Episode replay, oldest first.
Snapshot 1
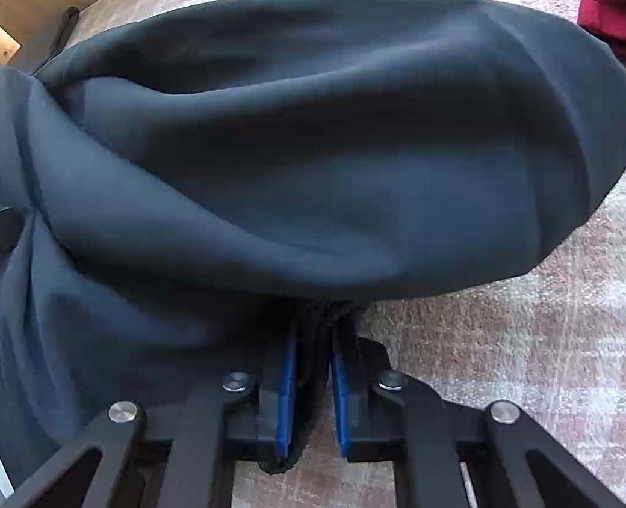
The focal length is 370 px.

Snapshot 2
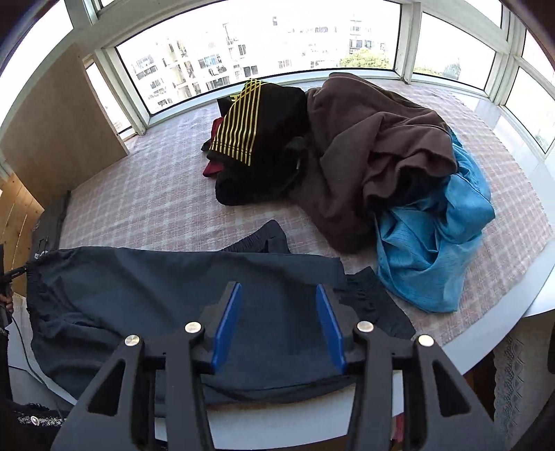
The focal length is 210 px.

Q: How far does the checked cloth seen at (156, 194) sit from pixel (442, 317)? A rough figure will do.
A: 0.50 m
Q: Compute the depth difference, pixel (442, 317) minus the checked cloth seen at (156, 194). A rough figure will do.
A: -0.14 m
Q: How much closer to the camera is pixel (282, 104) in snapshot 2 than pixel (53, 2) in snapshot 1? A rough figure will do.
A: 0.07 m
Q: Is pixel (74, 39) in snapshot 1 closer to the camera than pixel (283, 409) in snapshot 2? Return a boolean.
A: false
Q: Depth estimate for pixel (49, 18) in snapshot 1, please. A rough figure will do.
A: 0.37 m
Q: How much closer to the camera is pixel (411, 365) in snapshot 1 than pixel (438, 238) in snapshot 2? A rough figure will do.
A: 0.08 m
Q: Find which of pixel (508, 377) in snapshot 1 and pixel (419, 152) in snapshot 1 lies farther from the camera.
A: pixel (508, 377) in snapshot 1
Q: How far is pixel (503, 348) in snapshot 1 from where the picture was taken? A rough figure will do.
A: 0.10 m
